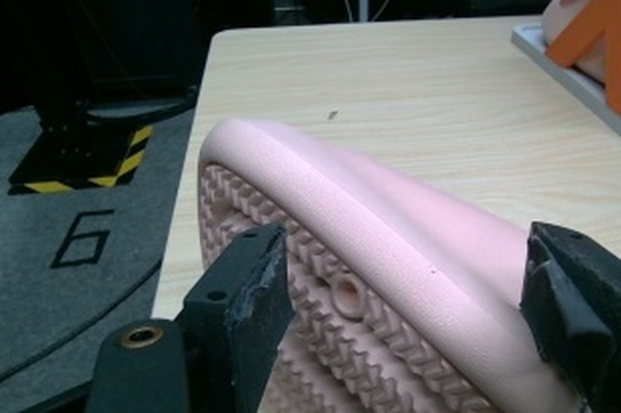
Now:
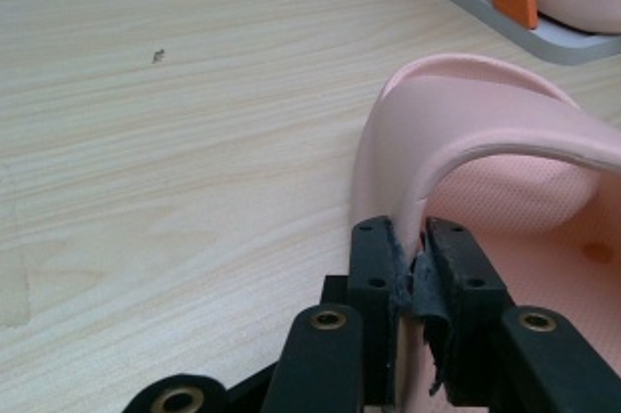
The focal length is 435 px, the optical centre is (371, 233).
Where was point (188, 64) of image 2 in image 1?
[351, 123]
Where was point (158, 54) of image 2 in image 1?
[333, 114]
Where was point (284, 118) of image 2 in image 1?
[408, 171]
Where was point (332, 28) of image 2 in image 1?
[463, 108]
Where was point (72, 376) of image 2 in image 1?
hidden
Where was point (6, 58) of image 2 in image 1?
[241, 107]
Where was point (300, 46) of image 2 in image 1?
[434, 119]
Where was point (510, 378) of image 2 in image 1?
on the gripper
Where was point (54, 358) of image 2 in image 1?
hidden
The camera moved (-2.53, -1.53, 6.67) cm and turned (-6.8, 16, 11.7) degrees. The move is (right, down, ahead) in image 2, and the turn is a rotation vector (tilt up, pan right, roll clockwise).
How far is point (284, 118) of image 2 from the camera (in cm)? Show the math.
Same point in image 1: (408, 171)
Lens distortion: small
Corrected for the turn = (408, 171) rotated by (6.8, -16, -11.7) degrees = (266, 122)
Disparity in x = 266 − 284 = -18 px
Pixels from centre = 266 − 371 = -105 px
Depth = (focal length × move right − pixels from centre × move ahead) ÷ disparity = (435 × (-2.53) − (-105) × 6.67) ÷ (-18) = (-1100.55 − (-700.35)) ÷ (-18) = -400.2 ÷ (-18) = 22.2 cm
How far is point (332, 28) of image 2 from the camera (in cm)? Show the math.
Same point in image 1: (463, 108)
Lens distortion: small
Corrected for the turn = (463, 108) rotated by (6.8, -16, -11.7) degrees = (309, 47)
Disparity in x = 309 − 332 = -23 px
Pixels from centre = 309 − 371 = -62 px
Depth = (focal length × move right − pixels from centre × move ahead) ÷ disparity = (435 × (-2.53) − (-62) × 6.67) ÷ (-23) = (-1100.55 − (-413.54)) ÷ (-23) = -687.01 ÷ (-23) = 29.9 cm
